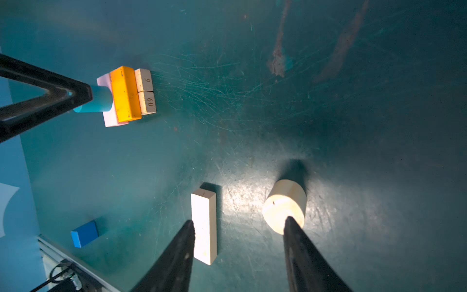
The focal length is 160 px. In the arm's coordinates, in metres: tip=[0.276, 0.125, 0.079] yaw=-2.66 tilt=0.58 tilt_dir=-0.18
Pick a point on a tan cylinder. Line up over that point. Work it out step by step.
Tan cylinder: pixel (286, 201)
Where the gripper would land: (267, 182)
Offset right in the picture ≈ 0.022 m
Offset up in the picture ≈ 0.002 m
Picture right, in the arm's axes = (cos(yaw), sin(yaw)) = (cos(-2.66), sin(-2.66)) = (-0.886, -0.463)
Picture up, in the arm's axes = (-sin(yaw), cos(yaw)) = (0.463, -0.886)
Move = offset right × picture right + offset up × picture up = 0.022 × (-0.886, -0.463) + 0.002 × (0.463, -0.886) = (-0.019, -0.012) m
Goal = tip + move = (0.276, 0.125) + (-0.019, -0.012) = (0.257, 0.113) m
Distance to move = √((-0.019)² + (-0.012)²) = 0.022 m
Lined up already (within 0.02 m)? 0.022 ≥ 0.02, so no
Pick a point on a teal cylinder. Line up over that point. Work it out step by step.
Teal cylinder: pixel (103, 98)
Where the gripper would land: (267, 182)
Offset right in the picture ≈ -0.191 m
Offset up in the picture ≈ 0.076 m
Picture right, in the arm's axes = (cos(yaw), sin(yaw)) = (cos(-2.66), sin(-2.66)) = (-0.886, -0.463)
Picture up, in the arm's axes = (-sin(yaw), cos(yaw)) = (0.463, -0.886)
Move = offset right × picture right + offset up × picture up = -0.191 × (-0.886, -0.463) + 0.076 × (0.463, -0.886) = (0.204, 0.021) m
Goal = tip + move = (0.276, 0.125) + (0.204, 0.021) = (0.480, 0.146) m
Distance to move = √(0.204² + 0.021²) = 0.205 m
Lined up already (within 0.02 m)? 0.205 ≥ 0.02, so no
